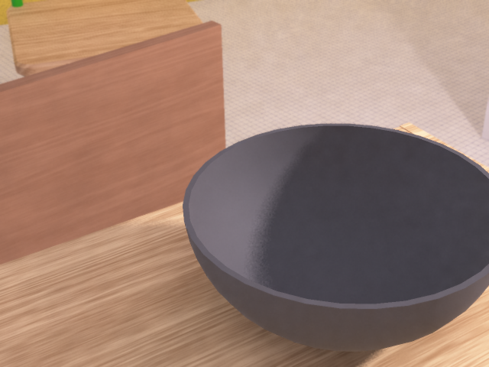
depth check: point (40,206) vs the bowl at (342,233), which is farther point (40,206)
depth check: point (460,165) vs point (254,297), which is farther point (460,165)
depth check: point (225,361) vs point (123,268), which is farther point (123,268)
How far from the camera would you say point (50,293) is? 0.413 metres
Could you estimate how far point (244,239) is from the camera? 0.421 metres
What's the straight distance from point (50,293) over to the bowl at (342,233)? 0.168 metres
Distance, point (225,361) to point (40,206)? 0.605 metres
